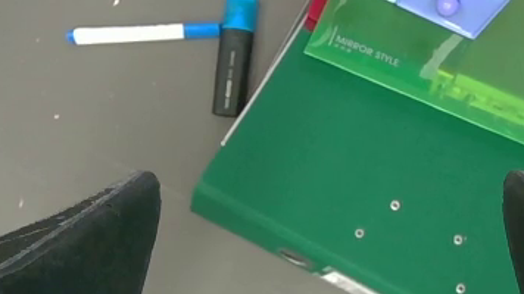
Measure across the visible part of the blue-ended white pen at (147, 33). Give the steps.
True span ≈ 12.4 cm
Opposite edges: (66, 37), (219, 30)
Span in the image = sqrt((219 - 66)^2 + (37 - 30)^2) = 153 px
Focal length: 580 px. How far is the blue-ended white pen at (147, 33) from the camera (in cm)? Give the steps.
Distance = focal length * true span / span in the image = 580 * 12.4 / 153 = 47.0 cm
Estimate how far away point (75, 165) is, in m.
0.457
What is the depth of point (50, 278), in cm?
9.3
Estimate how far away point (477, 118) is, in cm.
45.8
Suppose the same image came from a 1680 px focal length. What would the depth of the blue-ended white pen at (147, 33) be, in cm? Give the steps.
Distance = focal length * true span / span in the image = 1680 * 12.4 / 153 = 136.2 cm
